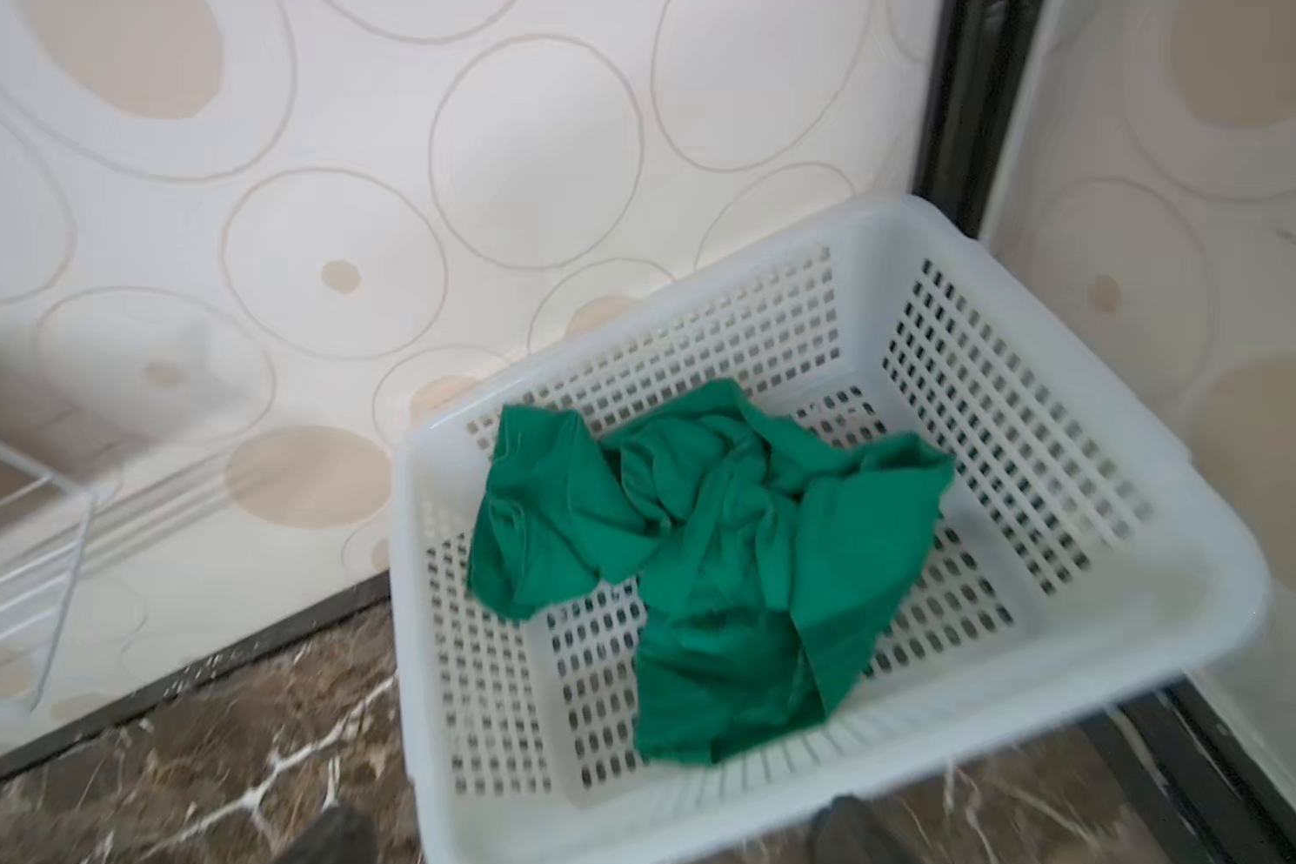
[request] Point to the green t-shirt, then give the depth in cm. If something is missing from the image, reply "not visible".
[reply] <718, 559>, 33.6cm
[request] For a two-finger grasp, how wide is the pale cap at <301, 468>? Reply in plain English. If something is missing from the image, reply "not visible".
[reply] not visible
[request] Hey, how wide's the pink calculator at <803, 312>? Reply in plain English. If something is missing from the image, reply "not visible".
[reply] not visible
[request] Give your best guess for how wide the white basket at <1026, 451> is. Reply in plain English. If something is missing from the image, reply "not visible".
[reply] The width across the white basket at <1026, 451> works out to 35.2cm.
